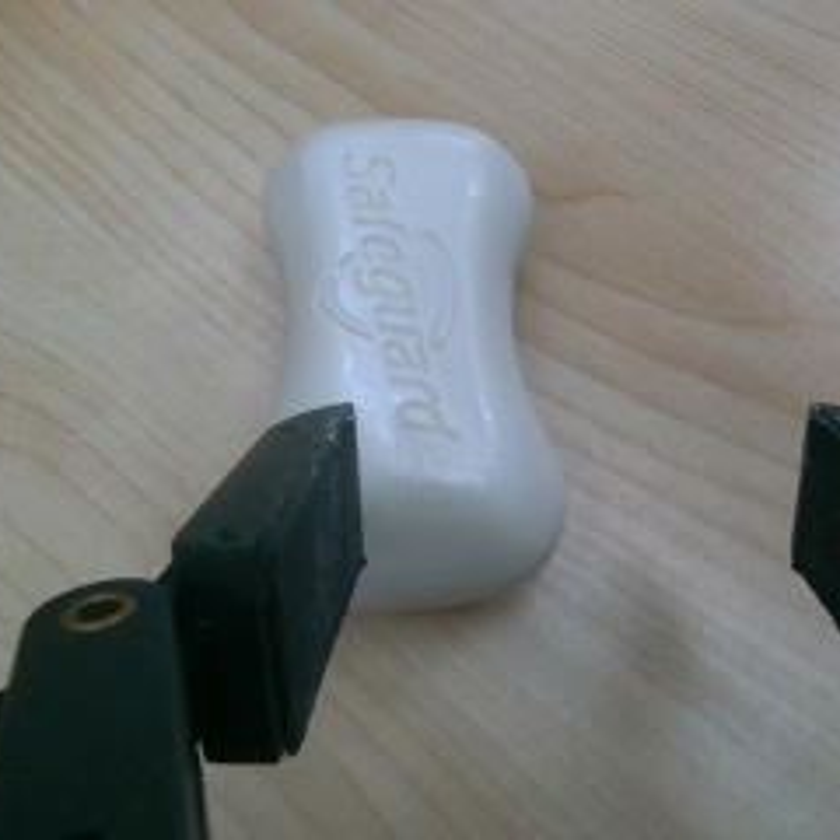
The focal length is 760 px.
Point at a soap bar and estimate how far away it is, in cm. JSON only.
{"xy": [393, 194], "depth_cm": 13.1}
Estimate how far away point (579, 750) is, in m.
0.12
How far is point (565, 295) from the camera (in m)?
0.16
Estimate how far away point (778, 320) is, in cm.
16.3
